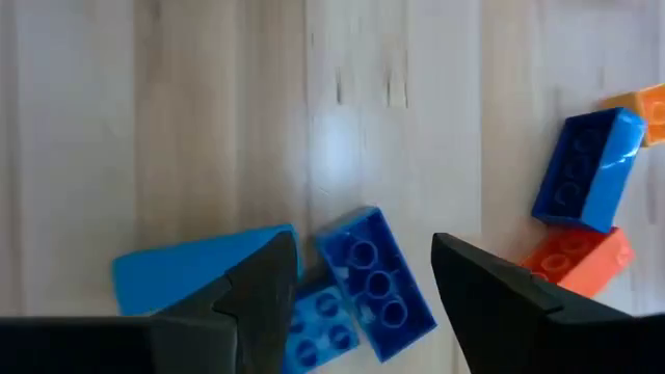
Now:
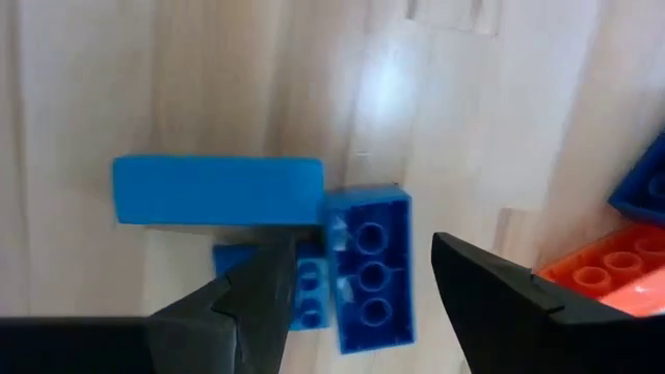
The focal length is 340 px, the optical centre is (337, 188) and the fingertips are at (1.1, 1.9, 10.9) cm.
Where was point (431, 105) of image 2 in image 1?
[371, 163]
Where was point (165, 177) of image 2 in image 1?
[159, 266]
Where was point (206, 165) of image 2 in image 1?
[192, 249]
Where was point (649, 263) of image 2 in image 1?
[573, 259]
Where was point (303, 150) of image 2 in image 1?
[274, 219]
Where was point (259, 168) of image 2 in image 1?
[240, 239]
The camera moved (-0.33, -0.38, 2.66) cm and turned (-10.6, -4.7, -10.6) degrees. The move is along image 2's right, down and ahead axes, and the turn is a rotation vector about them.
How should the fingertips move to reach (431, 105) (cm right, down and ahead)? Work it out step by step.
Match in image 1: (371, 163)
Lens distortion: small, but the point shifts too little to triangulate reliably
Depth ≈ 14.2 cm
Right of the camera = (x - centre x) · depth / focal length = (431 - 337) · 14.2 / 340 = 3.9 cm
Down from the camera = (y - centre y) · depth / focal length = (105 - 188) · 14.2 / 340 = -3.5 cm
Offset = (right, down, depth) - fingertips = (3.9, -3.5, 14.2) - (1.1, 1.9, 10.9) = (2.8, -5.4, 3.3) cm
Between the fingers? no
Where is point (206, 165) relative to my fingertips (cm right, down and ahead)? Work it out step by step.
Match in image 1: (192, 249)
Lens distortion: small
With the camera's turn undone = (192, 249) rotated by (10.6, 4.7, 10.6) degrees = (222, 161)
Parallax in x = 222 - 206 = 16 px
Pixels from centre = 222 - 337 = -115 px
Depth = (focal length · move right - pixels from centre · move ahead) / parallax = (340 · (-0.33) - (-115) · 2.66) / 16 = (-112.2 - (-305.9)) / 16 = 193.7 / 16 = 12.1 cm
Right of the camera = (x - centre x) · depth / focal length = (206 - 337) · 12.1 / 340 = -4.7 cm
Down from the camera = (y - centre y) · depth / focal length = (165 - 188) · 12.1 / 340 = -0.8 cm
Offset = (right, down, depth) - fingertips = (-4.7, -0.8, 12.1) - (1.1, 1.9, 10.9) = (-5.8, -2.7, 1.2) cm
Between the fingers? no
